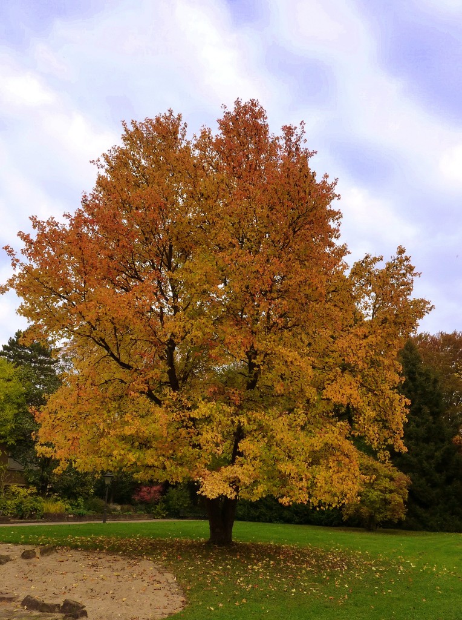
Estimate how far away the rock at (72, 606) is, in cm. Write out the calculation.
Opposite edges: (60, 606), (85, 606)
Physical size ≈ 40.5 cm
Size in pixels = 85 - 60 = 25 px
Focal length ≈ 470 px
Distance from the camera = focal length · physical size / size in pixels = 470 · 40.5 / 25 = 761.4 cm
